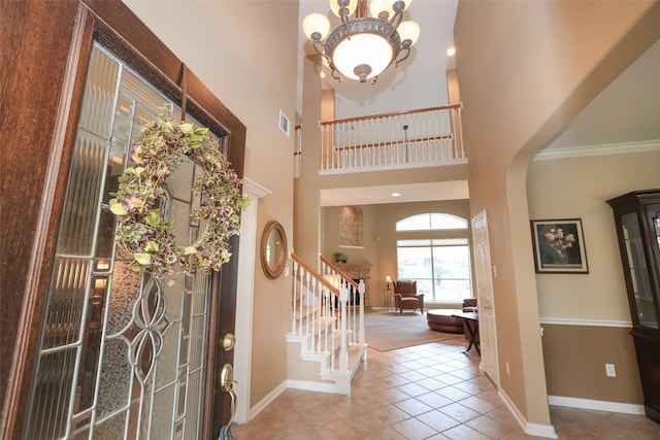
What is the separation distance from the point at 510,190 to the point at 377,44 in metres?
1.82

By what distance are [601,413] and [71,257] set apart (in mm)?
4384

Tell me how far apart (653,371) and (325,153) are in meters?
5.23

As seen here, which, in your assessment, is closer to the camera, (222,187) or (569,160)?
(222,187)

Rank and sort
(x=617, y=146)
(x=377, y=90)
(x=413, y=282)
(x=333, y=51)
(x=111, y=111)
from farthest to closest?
1. (x=413, y=282)
2. (x=377, y=90)
3. (x=617, y=146)
4. (x=333, y=51)
5. (x=111, y=111)

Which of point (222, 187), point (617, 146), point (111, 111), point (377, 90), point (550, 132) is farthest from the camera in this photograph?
point (377, 90)

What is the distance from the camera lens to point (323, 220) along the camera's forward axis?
966cm

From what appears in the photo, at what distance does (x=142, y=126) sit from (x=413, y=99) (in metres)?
7.62

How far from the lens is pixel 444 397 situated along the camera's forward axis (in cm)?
331

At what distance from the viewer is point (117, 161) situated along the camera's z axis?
0.95 meters

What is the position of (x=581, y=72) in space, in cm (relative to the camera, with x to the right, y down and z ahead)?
(137, -80, 159)

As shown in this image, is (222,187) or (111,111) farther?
(222,187)

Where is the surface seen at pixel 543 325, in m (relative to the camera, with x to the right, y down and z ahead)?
(2.33, 1.15, 3.18)

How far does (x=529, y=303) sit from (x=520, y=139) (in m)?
1.47

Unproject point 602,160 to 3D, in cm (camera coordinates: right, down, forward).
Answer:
(295, -65, 316)

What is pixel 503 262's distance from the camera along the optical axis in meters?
3.08

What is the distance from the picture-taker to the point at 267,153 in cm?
328

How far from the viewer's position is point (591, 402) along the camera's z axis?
9.82 ft

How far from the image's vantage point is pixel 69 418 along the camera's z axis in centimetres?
78

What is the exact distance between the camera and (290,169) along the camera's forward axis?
12.6 ft

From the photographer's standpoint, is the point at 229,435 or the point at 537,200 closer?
the point at 229,435

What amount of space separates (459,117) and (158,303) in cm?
552

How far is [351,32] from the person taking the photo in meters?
2.42
